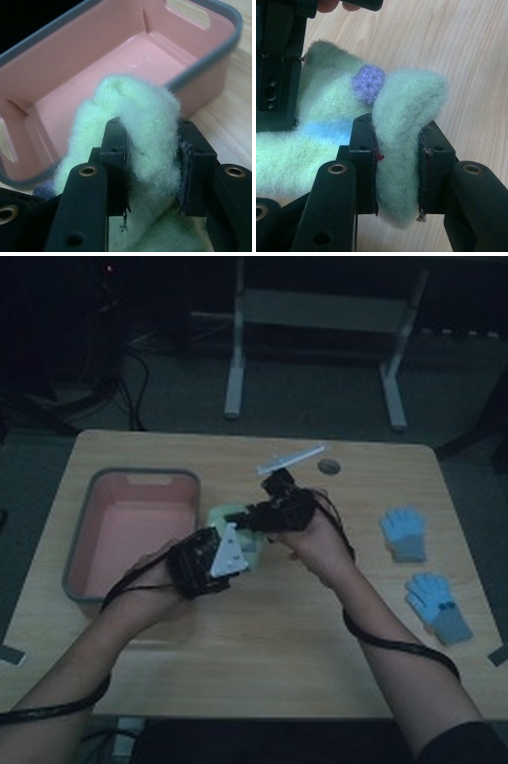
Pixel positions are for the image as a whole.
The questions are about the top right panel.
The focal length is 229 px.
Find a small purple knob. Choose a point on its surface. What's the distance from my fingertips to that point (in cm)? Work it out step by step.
Where the fingertips would meet: at (389, 141), depth ≈ 11.4 cm
Small purple knob: at (368, 83), depth ≈ 10.0 cm
Ahead = object depth - fingertip depth = 10.0 - 11.4 = -1.4 cm
Right of the fingertips ≈ -1.0 cm
Down from the fingertips ≈ -2.6 cm
Distance = √(ahead² + right² + down²) = √((-1.4)² + (-1.0)² + (-2.6)²) = 3.1 cm
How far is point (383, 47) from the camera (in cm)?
31.4
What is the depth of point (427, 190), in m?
0.08
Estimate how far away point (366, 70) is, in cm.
10.3
